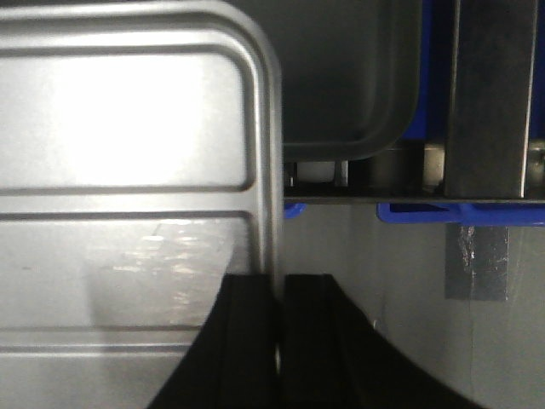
> Could you check if the point at (518, 43) is closer to the camera than 400 mm?
yes
> If you stretched a string from the point at (490, 165) straight to the point at (194, 201), how long would it be (mm)? Number only.
177
> Find the distance between the point at (90, 200) and the point at (198, 56). I need it in mm. Number only.
53
> What is the true 3D distance from the point at (85, 100) to the point at (518, 43) (mm)? Number only.
214
> Quick one: depth of the point at (85, 100) (mm)? Number only.
119
